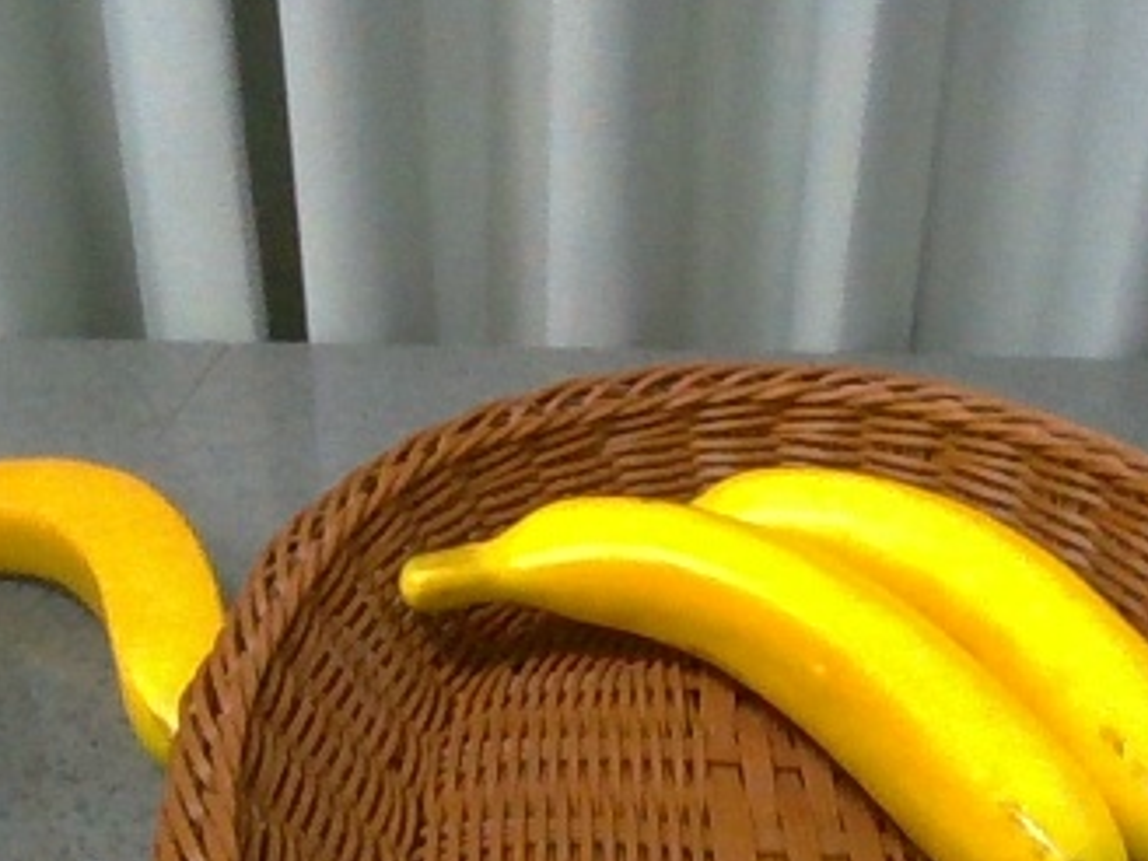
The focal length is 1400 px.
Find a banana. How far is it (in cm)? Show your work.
Pixel: (862, 673)
Edges: (511, 526), (1121, 847)
Size in the image = sqrt((1121 - 511)^2 + (847 - 526)^2) = 689 px
Physical size ≈ 16.8 cm
Distance = focal length * physical size / size in the image = 1400 * 16.8 / 689 = 34.1 cm
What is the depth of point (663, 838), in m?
0.330
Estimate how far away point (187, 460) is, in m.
0.538
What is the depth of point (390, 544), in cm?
36.9
